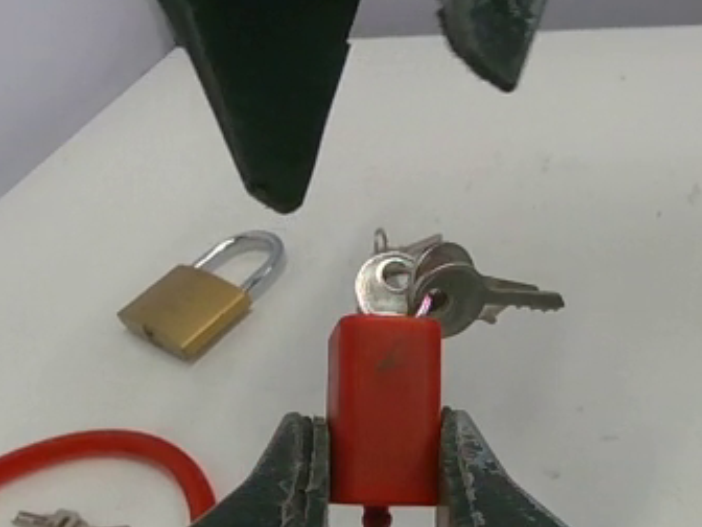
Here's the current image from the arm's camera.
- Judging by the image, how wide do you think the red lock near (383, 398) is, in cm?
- 1.8 centimeters
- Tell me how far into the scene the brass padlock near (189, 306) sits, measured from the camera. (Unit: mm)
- 464 millimeters
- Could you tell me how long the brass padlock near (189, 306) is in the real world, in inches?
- 4.0 inches
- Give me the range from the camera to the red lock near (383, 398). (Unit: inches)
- 5.1 inches
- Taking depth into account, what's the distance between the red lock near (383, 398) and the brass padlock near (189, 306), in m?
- 0.354 meters
